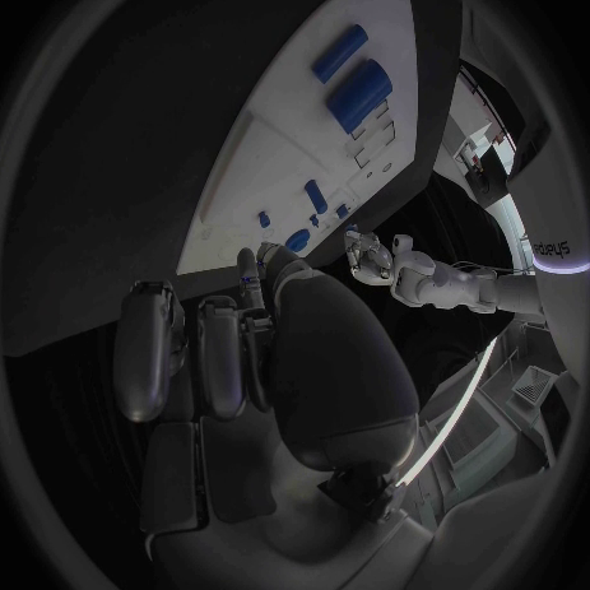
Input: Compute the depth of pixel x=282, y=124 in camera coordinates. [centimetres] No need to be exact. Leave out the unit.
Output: 13
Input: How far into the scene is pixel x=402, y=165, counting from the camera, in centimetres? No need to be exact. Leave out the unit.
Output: 31
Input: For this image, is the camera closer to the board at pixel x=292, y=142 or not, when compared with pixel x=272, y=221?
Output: Yes
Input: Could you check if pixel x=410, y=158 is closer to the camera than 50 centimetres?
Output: Yes
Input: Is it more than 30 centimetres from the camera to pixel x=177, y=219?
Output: No
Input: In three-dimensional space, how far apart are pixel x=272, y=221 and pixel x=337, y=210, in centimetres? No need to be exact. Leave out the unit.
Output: 17
